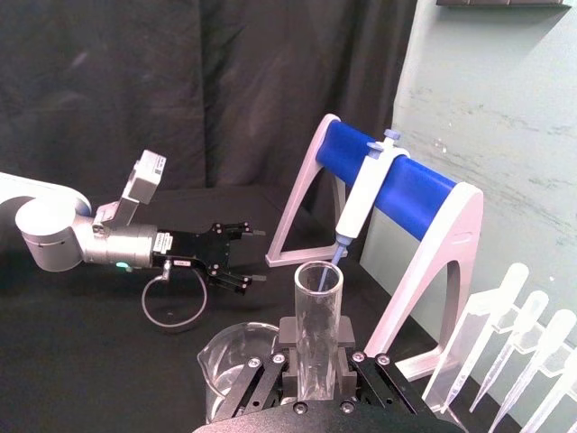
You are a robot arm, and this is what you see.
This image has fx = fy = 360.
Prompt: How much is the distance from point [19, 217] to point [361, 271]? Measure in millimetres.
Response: Around 529 mm.

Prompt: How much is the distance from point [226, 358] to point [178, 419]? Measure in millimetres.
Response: Around 103 mm.

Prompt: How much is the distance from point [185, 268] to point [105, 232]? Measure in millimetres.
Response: Around 108 mm.

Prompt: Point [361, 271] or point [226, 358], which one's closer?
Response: Should be point [226, 358].

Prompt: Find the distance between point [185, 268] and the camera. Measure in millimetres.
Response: 470 mm from the camera.

